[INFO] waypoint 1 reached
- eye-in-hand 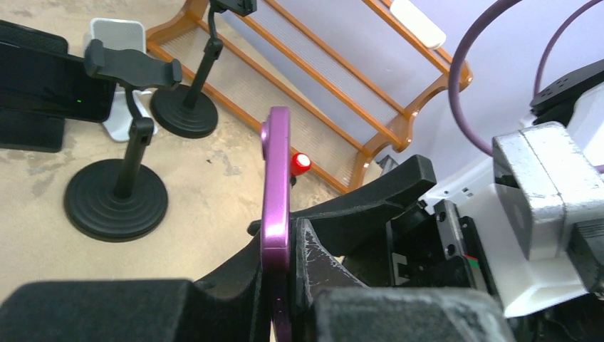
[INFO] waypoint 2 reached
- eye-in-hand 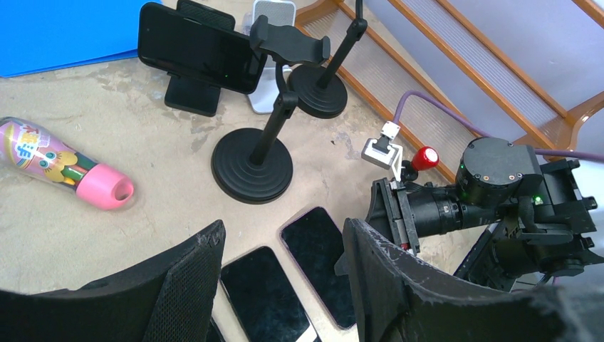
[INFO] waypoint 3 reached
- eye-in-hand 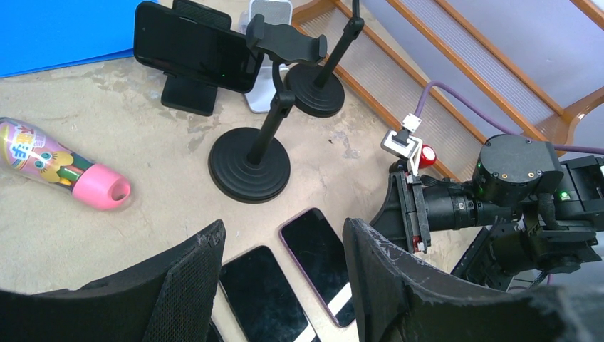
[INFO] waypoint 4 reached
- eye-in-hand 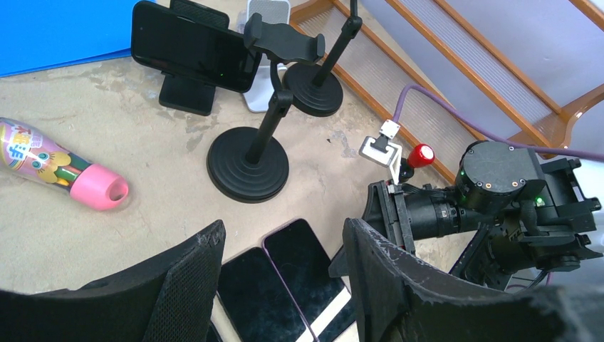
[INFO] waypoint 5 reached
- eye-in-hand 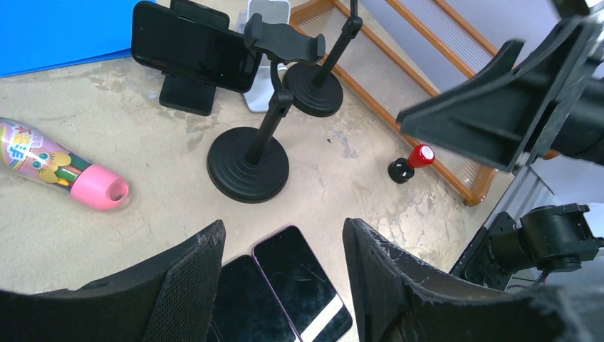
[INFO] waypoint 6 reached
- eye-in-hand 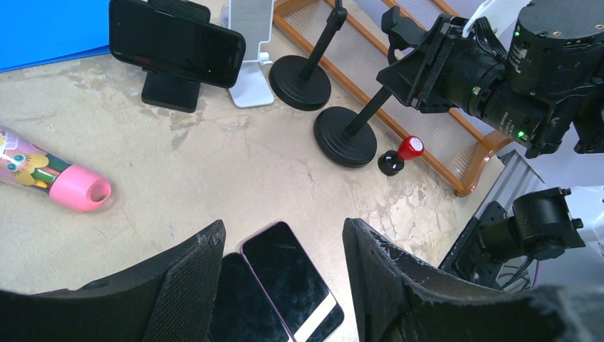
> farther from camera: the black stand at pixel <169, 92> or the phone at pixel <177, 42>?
black stand
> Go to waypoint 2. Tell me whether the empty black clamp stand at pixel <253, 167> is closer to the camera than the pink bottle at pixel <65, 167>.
no
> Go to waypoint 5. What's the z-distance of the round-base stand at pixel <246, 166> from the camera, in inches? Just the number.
16.0
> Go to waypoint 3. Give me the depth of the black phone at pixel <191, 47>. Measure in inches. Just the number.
14.5
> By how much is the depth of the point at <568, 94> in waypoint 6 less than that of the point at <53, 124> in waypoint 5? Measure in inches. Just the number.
4.7
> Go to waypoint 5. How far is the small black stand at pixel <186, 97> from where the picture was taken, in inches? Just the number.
16.7
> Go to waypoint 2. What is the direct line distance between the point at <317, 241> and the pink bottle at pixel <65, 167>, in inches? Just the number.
11.4
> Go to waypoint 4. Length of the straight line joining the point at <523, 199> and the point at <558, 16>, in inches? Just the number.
18.1
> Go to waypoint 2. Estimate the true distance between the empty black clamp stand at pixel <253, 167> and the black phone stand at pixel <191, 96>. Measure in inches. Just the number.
5.4
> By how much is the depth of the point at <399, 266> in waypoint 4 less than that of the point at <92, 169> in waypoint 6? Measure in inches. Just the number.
10.0
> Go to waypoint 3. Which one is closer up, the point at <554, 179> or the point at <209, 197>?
point at <554, 179>
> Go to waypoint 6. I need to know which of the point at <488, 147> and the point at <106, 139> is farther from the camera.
point at <488, 147>
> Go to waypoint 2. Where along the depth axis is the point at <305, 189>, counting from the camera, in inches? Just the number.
17.5
